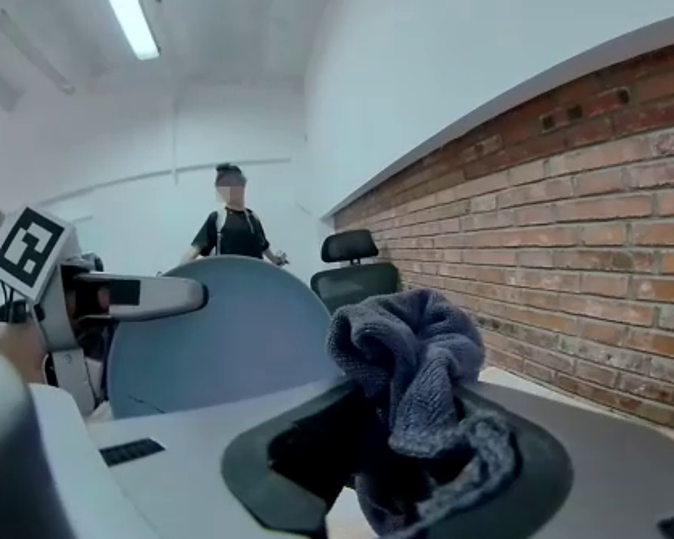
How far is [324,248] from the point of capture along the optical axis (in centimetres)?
159.6

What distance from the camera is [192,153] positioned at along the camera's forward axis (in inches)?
103.95

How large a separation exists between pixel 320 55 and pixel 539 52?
2.311m

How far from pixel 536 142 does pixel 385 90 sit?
720 millimetres

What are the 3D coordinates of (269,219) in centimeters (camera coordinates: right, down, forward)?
(-82.4, -58.8, 292.9)

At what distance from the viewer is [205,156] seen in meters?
2.686

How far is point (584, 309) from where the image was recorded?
1.329 feet

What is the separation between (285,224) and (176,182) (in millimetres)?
1415

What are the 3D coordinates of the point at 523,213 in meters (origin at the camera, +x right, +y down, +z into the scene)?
(0.524, -0.159, 0.545)

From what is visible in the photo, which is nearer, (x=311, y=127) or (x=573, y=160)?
(x=573, y=160)

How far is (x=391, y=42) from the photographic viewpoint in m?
0.771

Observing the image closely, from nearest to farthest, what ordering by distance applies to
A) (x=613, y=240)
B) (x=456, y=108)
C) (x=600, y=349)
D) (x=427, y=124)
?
(x=613, y=240)
(x=600, y=349)
(x=456, y=108)
(x=427, y=124)

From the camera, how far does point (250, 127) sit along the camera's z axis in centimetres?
275.6

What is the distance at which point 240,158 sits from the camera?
2.784 metres

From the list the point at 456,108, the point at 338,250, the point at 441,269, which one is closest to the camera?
the point at 456,108

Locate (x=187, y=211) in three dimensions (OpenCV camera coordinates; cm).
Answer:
(-178.2, -64.3, 271.9)

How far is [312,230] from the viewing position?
3.044 metres

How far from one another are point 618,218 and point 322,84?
2.408 meters

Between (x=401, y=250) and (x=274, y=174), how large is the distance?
219.4 cm

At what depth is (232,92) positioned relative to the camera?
2.637 metres

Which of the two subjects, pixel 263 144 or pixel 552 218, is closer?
pixel 552 218

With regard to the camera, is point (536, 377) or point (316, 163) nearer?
point (536, 377)

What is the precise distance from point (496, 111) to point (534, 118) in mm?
113
